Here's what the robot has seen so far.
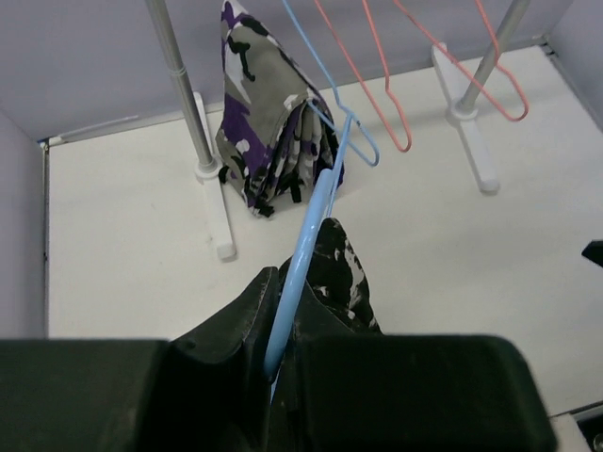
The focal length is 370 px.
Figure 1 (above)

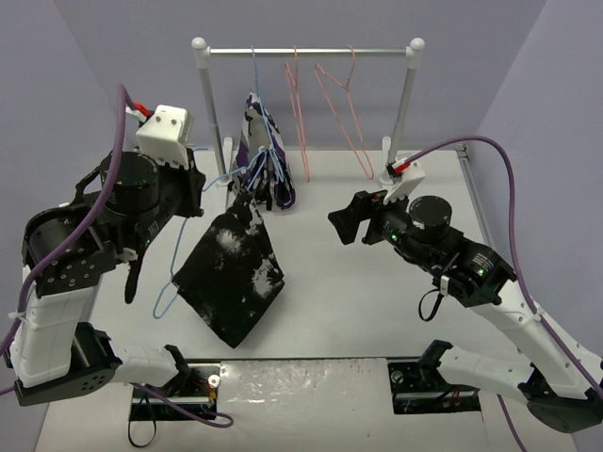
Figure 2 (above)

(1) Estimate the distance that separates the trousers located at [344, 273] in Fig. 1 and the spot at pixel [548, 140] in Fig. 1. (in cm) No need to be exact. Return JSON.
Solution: {"estimate_cm": 67}
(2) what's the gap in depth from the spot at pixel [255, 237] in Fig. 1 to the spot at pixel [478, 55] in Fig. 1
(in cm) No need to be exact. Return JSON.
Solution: {"estimate_cm": 18}
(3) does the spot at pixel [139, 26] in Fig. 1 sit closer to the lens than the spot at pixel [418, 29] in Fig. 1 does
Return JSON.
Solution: {"estimate": true}
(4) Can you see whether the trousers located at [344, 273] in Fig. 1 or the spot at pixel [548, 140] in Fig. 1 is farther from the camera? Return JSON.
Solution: {"estimate": "spot at pixel [548, 140] in Fig. 1"}
